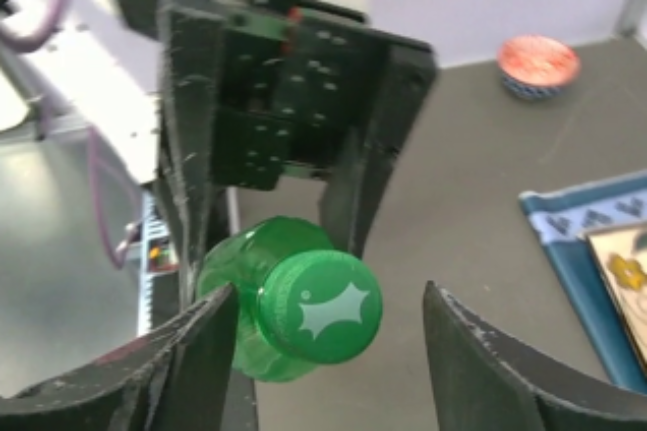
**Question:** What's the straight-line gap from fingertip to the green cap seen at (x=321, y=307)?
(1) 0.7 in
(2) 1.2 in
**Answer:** 2

